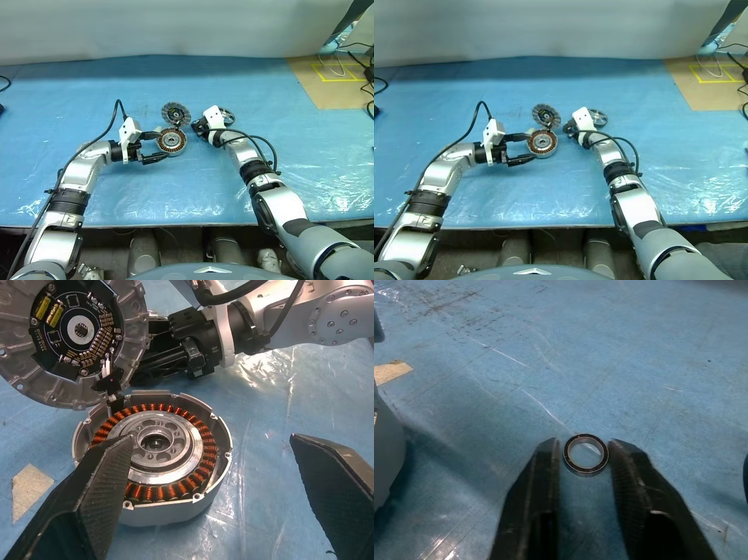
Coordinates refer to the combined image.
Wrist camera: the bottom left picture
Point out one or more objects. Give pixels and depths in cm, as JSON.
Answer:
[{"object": "lid", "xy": [69, 339], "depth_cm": 12.8}, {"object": "housing", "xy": [152, 466], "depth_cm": 12.7}]

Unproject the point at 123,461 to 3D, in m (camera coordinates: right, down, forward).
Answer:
(-0.026, 0.016, 0.093)

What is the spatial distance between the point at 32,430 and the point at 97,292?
0.11 meters

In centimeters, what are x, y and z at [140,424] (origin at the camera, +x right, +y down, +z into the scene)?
(-3.1, 0.1, 14.9)

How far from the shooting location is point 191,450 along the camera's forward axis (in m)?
0.14

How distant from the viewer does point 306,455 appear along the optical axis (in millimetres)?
87

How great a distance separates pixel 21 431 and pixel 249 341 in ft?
0.65

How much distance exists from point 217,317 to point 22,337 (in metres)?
0.14

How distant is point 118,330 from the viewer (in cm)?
14.6

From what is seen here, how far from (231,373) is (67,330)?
0.18m

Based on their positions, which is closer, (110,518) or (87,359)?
(110,518)

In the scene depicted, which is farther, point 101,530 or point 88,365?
point 88,365

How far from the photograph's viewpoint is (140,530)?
0.13 m

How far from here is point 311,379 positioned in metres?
0.27

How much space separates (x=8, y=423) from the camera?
0.578 ft

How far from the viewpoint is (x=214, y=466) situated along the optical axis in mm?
139

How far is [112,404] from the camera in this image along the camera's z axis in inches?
6.26

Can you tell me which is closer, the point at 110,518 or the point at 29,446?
the point at 110,518
